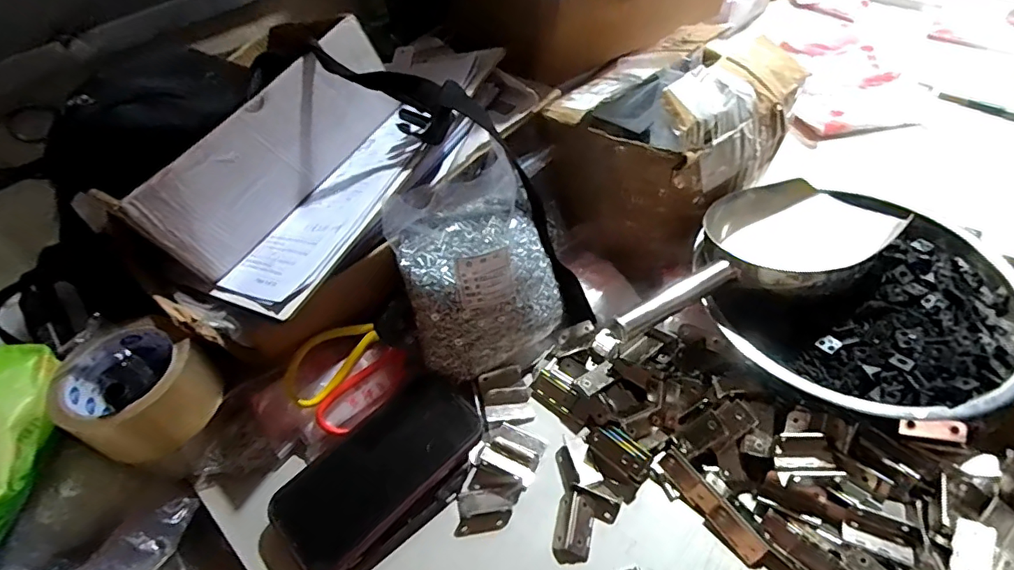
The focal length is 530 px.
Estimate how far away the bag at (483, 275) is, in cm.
46.9
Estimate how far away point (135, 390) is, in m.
0.374
